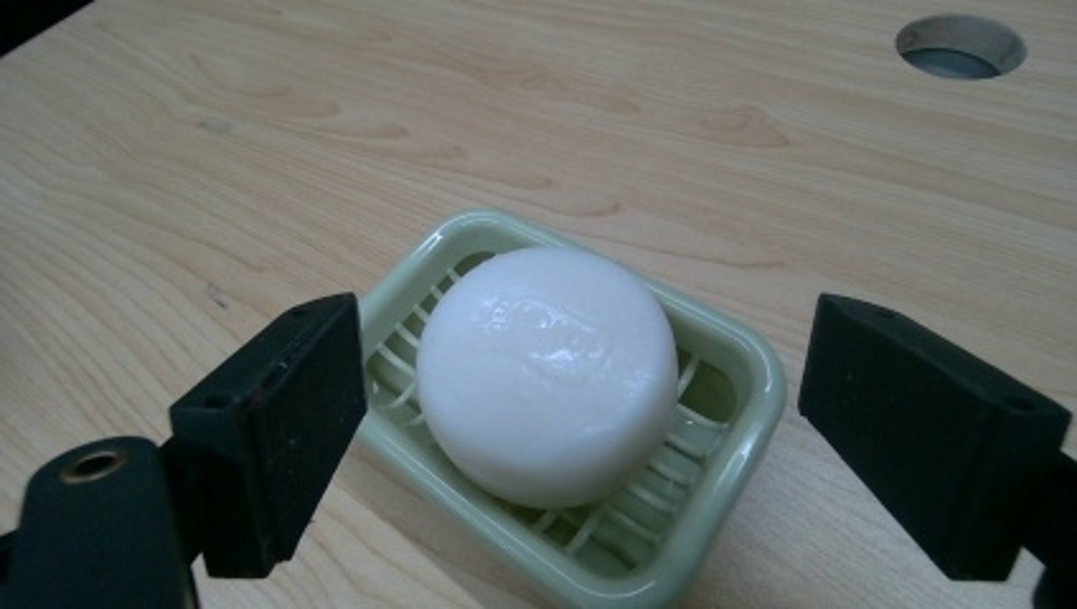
The camera's distance to the round white soap bar comes out to 12.9 centimeters.
A gripper closing on the round white soap bar needs an opening of about 6.3 centimeters.
The distance from the camera to the pale green slatted soap dish is 14.6 centimeters.
The segment joining the round white soap bar @ (547,369) and the pale green slatted soap dish @ (730,419) has a length of 5.4 centimeters.
